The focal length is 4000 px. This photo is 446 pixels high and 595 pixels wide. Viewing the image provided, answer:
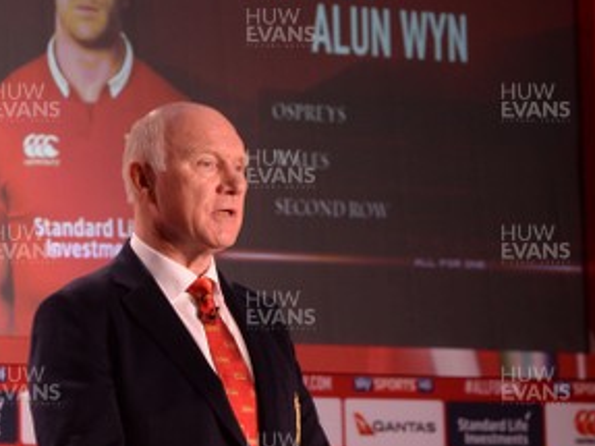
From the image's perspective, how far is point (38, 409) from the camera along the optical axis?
19.4ft

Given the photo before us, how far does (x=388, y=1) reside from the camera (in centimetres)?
1232

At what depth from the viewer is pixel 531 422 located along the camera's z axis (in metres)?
12.2

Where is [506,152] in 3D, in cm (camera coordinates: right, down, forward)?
(65, -22, 1249)

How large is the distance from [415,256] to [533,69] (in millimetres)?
890

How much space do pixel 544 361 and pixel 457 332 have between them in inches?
13.3

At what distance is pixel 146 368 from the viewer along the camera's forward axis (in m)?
5.92

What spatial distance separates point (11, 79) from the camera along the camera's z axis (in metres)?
11.3

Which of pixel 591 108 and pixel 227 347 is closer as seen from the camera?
pixel 227 347

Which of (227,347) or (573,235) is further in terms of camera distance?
(573,235)

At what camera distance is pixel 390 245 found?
12078mm

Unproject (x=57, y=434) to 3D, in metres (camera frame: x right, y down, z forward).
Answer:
(-0.35, 0.31, 5.78)

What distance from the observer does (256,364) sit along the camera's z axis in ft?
20.3

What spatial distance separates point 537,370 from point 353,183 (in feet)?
2.73

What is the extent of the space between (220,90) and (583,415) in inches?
61.6

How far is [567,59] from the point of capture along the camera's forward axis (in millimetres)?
12818

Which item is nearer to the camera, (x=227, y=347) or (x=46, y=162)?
(x=227, y=347)

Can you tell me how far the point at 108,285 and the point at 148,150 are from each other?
30 centimetres

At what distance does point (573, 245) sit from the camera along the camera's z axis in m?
12.6

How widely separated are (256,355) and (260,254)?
551 cm

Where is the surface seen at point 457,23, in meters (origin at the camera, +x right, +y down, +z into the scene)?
(0.50, -0.62, 12.50)
